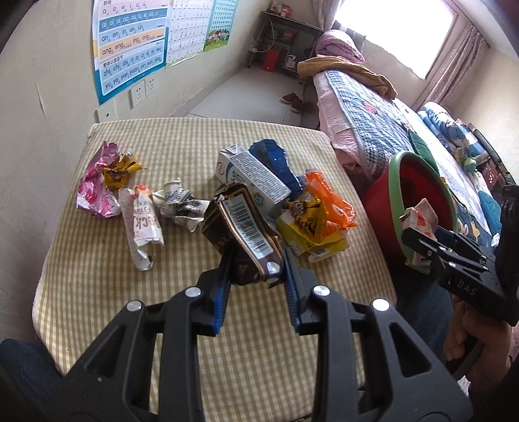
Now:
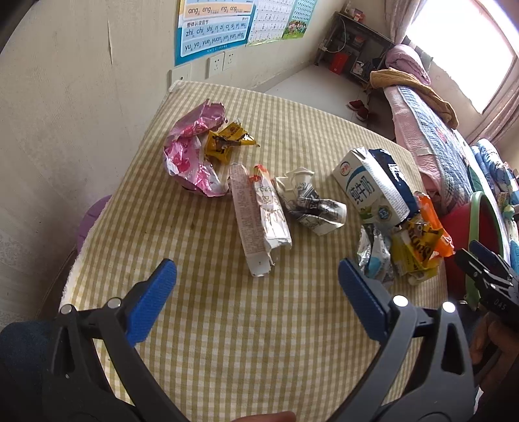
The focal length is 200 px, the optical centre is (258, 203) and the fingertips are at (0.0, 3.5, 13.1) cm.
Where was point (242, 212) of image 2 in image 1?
[129, 224]
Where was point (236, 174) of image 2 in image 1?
[123, 196]
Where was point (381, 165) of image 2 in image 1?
[256, 156]
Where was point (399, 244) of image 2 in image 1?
[285, 226]
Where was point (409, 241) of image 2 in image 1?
[293, 220]
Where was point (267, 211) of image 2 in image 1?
[139, 219]
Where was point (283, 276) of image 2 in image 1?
[168, 269]
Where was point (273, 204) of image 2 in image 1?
[144, 213]
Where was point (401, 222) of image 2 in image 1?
[278, 204]
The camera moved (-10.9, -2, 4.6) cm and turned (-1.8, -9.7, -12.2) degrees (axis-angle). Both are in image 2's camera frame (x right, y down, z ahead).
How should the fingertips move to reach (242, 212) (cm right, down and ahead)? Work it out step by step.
In image 1: (129, 224)
Lens distortion: too large to triangulate
Depth ≈ 18.4 cm
Right of the camera = (x − centre x) × depth / focal length = (242 − 258) × 18.4 / 200 = -1.5 cm
Down from the camera = (y − centre y) × depth / focal length = (212 − 203) × 18.4 / 200 = 0.8 cm
From the fingertips = (right, down, depth) − fingertips = (-1.5, 0.8, 18.4) − (0.0, 3.5, 13.1) = (-1.5, -2.7, 5.3) cm
Would closing now pinch that exact spot? no
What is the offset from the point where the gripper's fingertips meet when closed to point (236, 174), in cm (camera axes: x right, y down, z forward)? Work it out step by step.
In image 1: (123, 196)
Lens distortion: too large to triangulate
Depth ≈ 19.7 cm
Right of the camera = (x − centre x) × depth / focal length = (236 − 258) × 19.7 / 200 = -2.2 cm
Down from the camera = (y − centre y) × depth / focal length = (174 − 203) × 19.7 / 200 = -2.9 cm
From the fingertips = (right, down, depth) − fingertips = (-2.2, -2.9, 19.7) − (0.0, 3.5, 13.1) = (-2.2, -6.4, 6.6) cm
Would closing now pinch that exact spot? no
